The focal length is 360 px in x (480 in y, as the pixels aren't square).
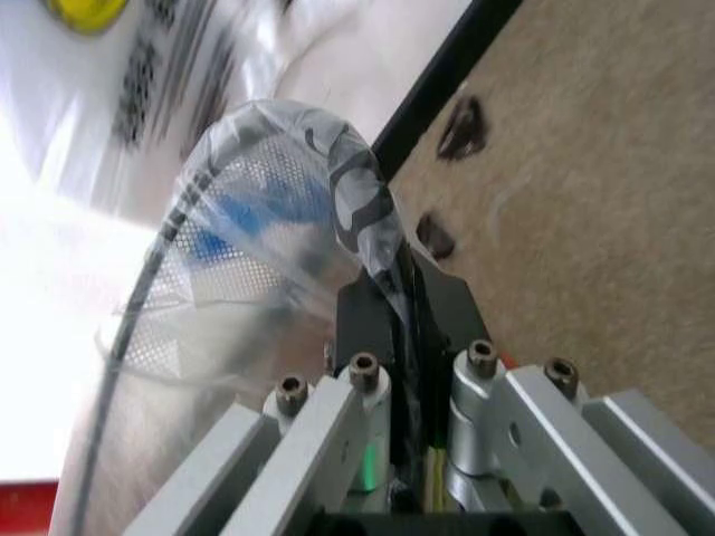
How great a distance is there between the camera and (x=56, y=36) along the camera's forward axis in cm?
27.0

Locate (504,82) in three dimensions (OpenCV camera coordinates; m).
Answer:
(0.166, -0.156, 0.399)

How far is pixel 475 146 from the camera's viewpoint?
413 millimetres

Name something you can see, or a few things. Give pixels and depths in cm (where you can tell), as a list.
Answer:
- mesh bin [167,303]
- bag [358,190]: 11.5 cm

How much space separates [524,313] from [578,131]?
0.135m

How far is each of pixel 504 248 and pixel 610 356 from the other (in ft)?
0.394

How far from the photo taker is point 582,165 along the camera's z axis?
1.066 ft

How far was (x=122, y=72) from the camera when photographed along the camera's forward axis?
0.999ft

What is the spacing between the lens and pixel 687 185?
0.268 meters

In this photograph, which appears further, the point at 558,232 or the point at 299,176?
the point at 558,232

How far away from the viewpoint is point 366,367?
3.49 inches

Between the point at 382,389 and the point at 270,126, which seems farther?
the point at 270,126

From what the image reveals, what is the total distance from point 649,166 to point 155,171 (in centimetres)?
45.4

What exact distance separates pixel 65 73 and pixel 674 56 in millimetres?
495

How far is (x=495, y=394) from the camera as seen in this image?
0.271ft

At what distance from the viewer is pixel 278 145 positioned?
0.493ft

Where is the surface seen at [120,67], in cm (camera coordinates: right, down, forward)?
(-19.7, -12.7, 30.2)
